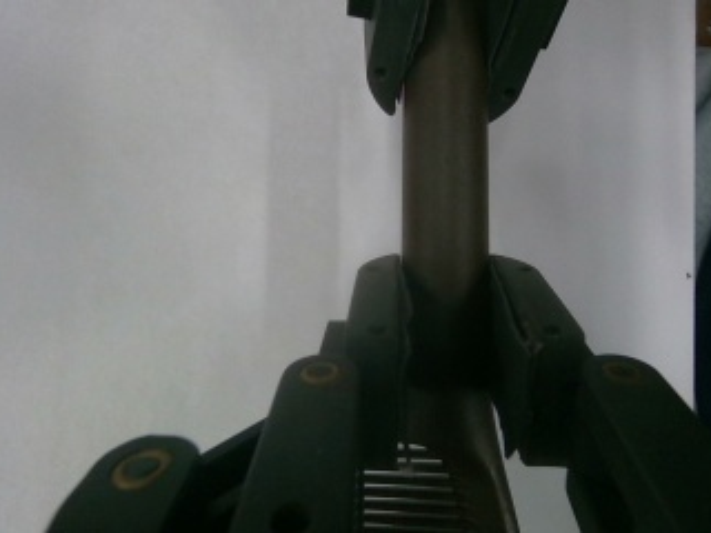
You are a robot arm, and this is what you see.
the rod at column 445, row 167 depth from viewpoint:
3.3 inches.
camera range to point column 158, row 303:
6.0 inches.
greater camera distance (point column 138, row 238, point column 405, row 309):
Point column 138, row 238.
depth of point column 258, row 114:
6.3 inches.
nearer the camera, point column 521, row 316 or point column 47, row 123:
Point column 521, row 316.
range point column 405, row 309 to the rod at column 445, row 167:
1.0 inches.
